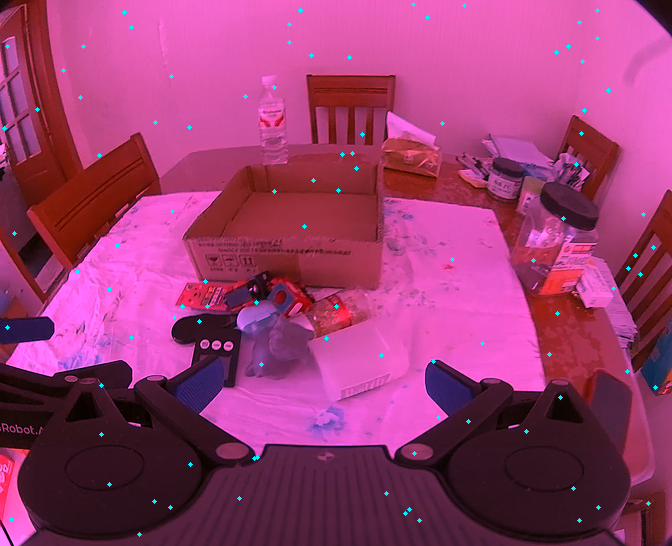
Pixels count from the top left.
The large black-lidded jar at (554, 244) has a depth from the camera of 0.32 m.
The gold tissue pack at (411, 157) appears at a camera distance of 0.62 m.
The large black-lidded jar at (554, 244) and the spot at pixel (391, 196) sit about 0.33 m from each other.
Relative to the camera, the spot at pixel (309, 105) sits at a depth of 1.22 m.
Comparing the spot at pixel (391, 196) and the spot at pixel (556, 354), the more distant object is the spot at pixel (391, 196).
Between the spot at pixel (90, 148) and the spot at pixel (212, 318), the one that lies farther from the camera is the spot at pixel (90, 148).
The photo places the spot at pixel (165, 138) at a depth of 1.43 m.
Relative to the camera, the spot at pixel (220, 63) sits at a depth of 1.13 m.
